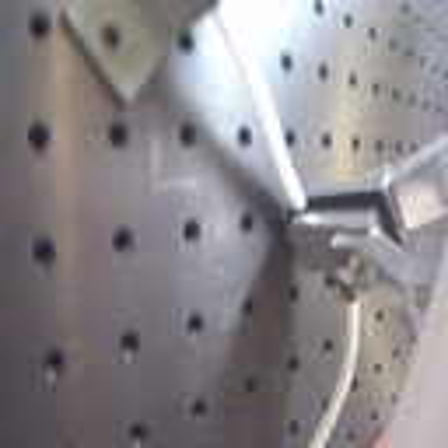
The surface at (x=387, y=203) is 5.0 cm above the work surface.
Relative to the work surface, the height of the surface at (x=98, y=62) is 0.0 cm.
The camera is 10.7 cm above the work surface.
